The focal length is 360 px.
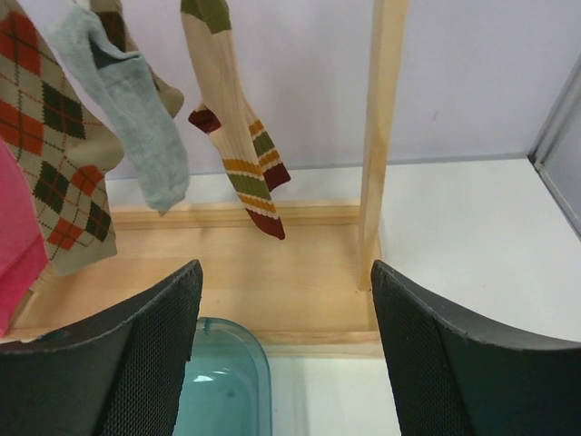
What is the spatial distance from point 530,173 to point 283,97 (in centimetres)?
46.8

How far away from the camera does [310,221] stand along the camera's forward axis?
1.950ft

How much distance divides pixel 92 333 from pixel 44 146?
0.299 metres

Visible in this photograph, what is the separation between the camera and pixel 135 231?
2.068 ft

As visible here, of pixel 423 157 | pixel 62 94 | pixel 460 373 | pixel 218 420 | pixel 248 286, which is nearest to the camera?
pixel 460 373

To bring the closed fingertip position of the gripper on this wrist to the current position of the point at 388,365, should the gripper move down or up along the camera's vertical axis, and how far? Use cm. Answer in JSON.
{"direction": "down", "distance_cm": 3.0}

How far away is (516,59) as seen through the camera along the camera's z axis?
22.28 inches

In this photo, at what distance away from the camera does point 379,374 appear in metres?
0.439

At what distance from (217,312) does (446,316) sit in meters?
0.461

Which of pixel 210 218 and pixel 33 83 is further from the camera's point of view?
pixel 210 218

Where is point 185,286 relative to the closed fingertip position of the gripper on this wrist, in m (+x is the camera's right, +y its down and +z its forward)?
(-0.035, 0.003, -0.024)

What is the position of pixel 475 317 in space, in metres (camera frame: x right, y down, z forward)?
(0.046, 0.024, 0.087)

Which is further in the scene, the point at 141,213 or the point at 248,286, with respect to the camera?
the point at 141,213

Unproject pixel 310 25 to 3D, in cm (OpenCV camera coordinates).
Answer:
(3.2, -29.1, 53.2)

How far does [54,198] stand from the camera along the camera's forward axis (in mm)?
335

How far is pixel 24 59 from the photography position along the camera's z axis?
26.4 cm

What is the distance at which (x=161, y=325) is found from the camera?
0.102 metres

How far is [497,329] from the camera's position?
0.078m

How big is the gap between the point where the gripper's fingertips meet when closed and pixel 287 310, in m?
0.370

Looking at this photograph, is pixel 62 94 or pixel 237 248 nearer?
pixel 62 94

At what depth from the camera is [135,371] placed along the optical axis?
86mm

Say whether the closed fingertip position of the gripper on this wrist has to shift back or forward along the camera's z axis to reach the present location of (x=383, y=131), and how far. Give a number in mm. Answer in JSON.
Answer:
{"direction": "forward", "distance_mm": 156}

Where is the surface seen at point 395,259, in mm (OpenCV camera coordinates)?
(164, 62, 547)

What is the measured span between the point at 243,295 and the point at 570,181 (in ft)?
1.956

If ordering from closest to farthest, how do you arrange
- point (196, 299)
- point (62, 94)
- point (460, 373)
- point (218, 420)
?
point (460, 373) < point (196, 299) < point (62, 94) < point (218, 420)

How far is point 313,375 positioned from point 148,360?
393 millimetres

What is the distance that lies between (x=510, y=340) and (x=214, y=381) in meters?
0.448
